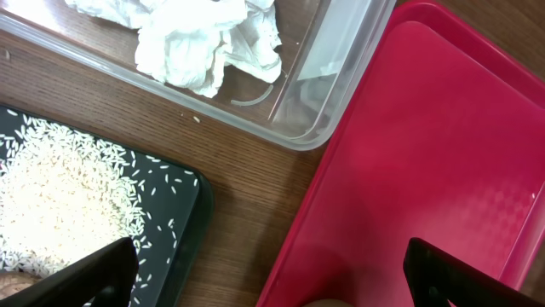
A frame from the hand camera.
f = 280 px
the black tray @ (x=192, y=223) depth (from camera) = 23 cm
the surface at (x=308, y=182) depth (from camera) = 26 cm
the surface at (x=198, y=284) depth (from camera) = 24 cm
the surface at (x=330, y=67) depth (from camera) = 16 cm
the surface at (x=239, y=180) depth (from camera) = 24 cm
